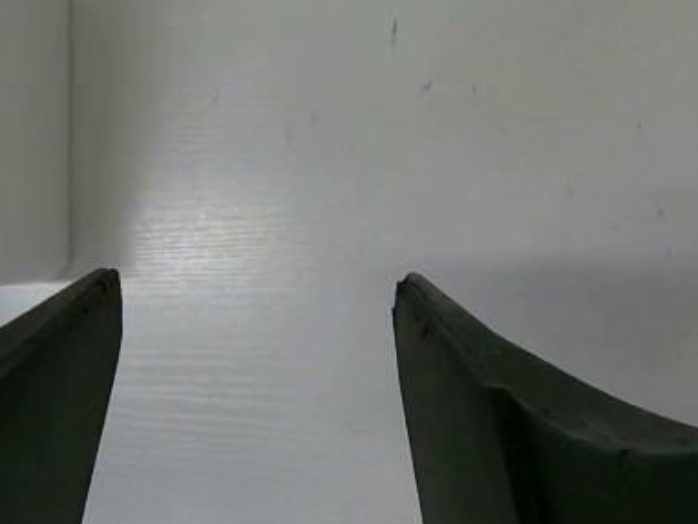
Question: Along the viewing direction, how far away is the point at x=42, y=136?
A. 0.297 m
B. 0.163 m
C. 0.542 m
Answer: A.

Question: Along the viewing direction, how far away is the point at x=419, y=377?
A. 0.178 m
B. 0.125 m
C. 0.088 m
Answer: B.

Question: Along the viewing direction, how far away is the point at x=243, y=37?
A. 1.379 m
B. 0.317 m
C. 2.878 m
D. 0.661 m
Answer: B.

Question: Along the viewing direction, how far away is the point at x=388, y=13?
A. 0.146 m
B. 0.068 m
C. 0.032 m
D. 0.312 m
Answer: D.

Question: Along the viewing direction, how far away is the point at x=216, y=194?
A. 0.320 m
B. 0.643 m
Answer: A.

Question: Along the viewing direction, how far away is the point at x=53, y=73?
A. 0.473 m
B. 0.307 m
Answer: B.

